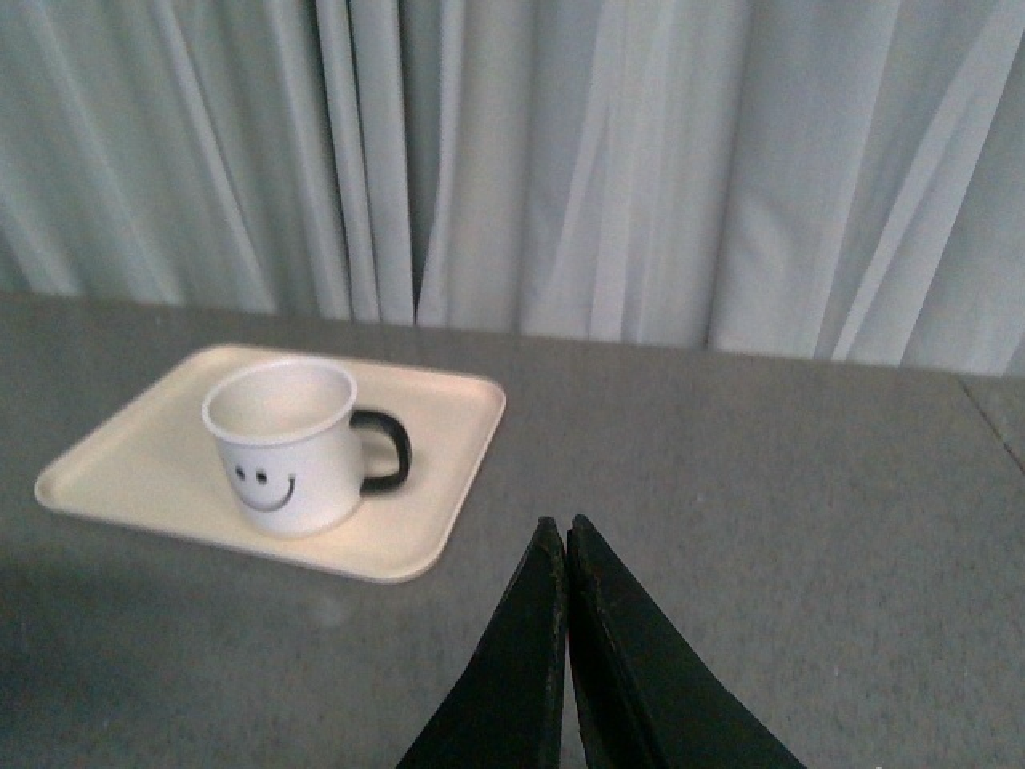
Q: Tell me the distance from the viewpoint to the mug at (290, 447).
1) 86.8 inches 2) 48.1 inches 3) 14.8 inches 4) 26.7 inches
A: 3) 14.8 inches
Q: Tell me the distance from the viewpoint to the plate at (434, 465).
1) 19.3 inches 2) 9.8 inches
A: 1) 19.3 inches
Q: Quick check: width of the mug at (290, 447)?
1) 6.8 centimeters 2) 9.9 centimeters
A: 2) 9.9 centimeters
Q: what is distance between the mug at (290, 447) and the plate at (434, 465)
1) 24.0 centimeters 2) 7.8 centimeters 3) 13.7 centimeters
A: 3) 13.7 centimeters
